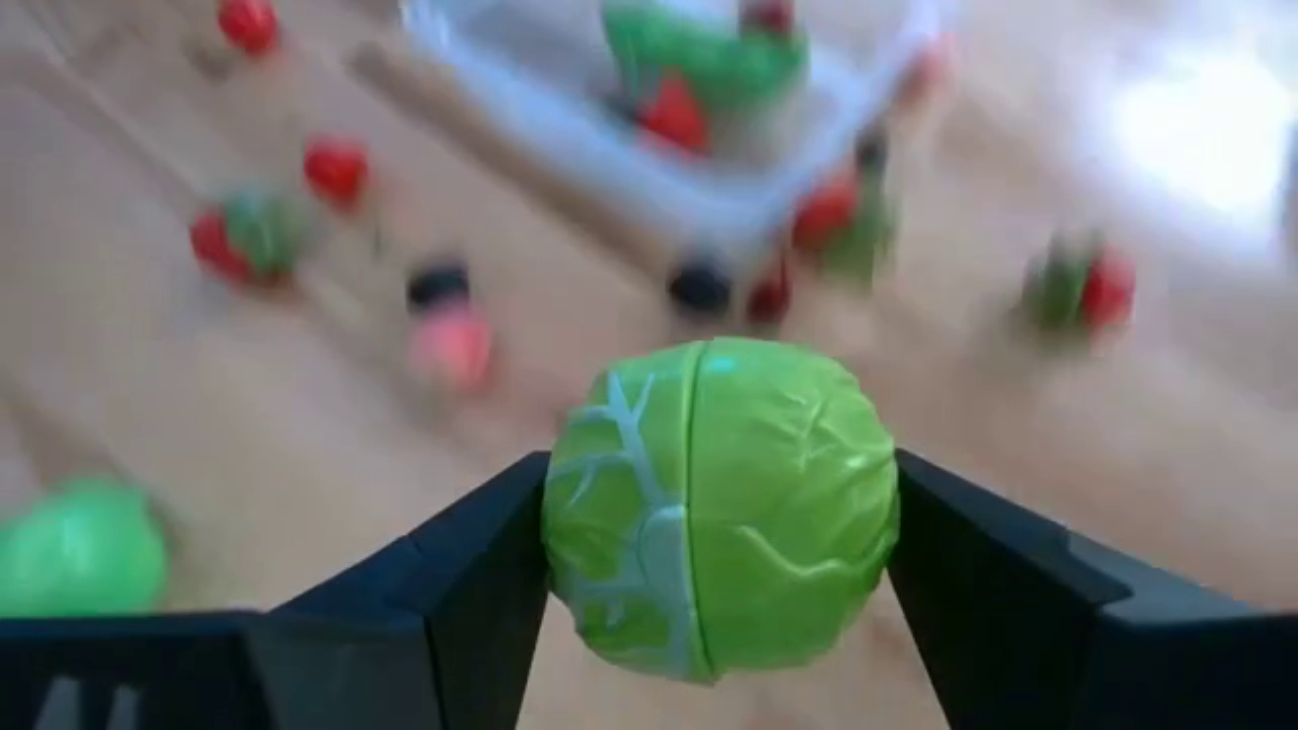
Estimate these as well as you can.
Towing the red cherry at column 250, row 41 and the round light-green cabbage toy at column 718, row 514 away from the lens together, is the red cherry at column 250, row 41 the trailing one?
no
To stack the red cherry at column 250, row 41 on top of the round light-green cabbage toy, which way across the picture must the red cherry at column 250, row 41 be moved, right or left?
right
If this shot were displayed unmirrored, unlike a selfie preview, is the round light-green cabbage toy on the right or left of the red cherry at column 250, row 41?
right
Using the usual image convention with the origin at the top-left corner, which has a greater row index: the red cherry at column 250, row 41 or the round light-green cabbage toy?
the round light-green cabbage toy
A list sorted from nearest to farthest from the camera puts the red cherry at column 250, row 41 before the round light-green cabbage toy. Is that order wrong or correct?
wrong
